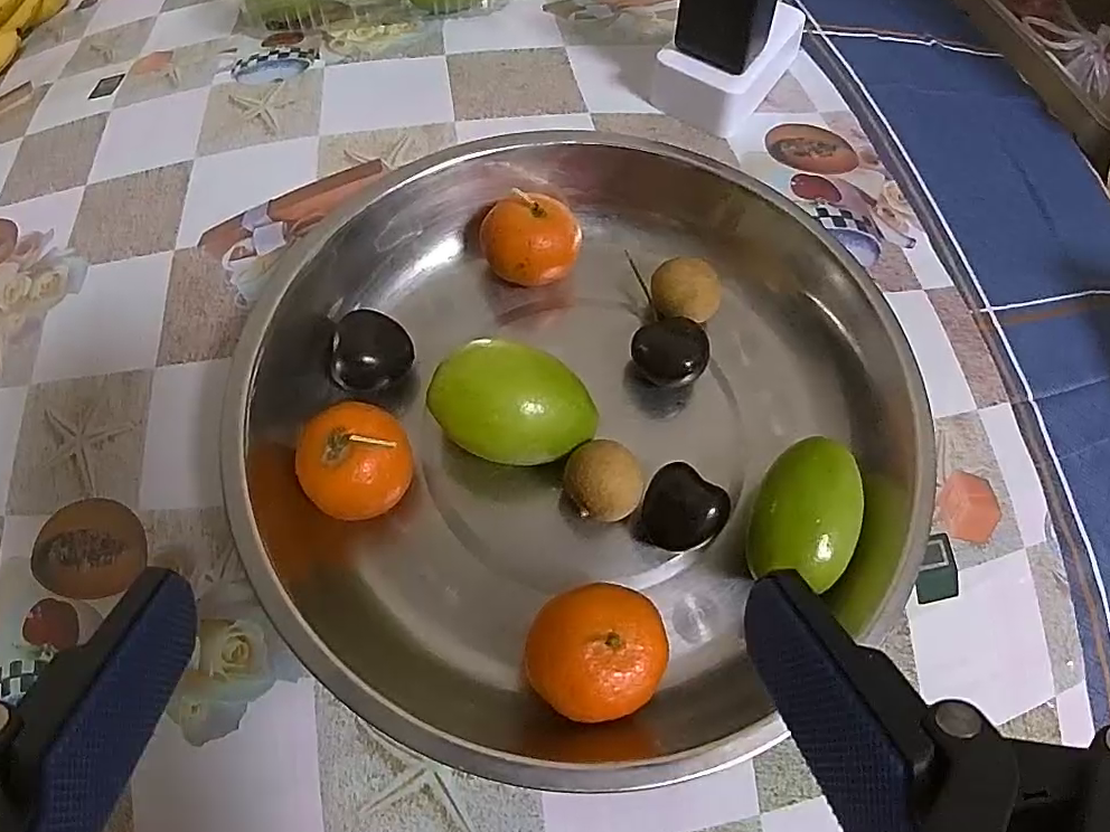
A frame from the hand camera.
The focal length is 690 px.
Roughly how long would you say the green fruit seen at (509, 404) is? 54 mm
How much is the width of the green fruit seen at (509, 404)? 38 mm
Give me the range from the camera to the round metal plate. 209 mm
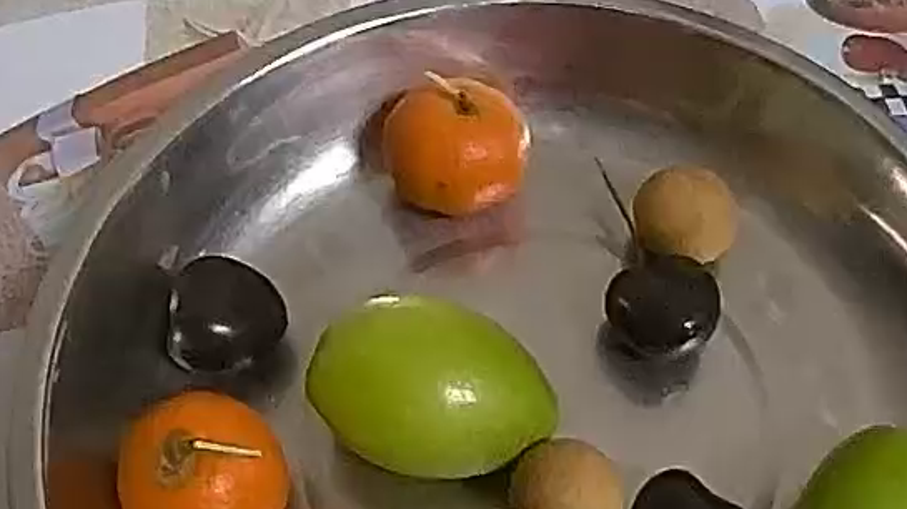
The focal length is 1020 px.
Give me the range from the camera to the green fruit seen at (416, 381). 214 mm
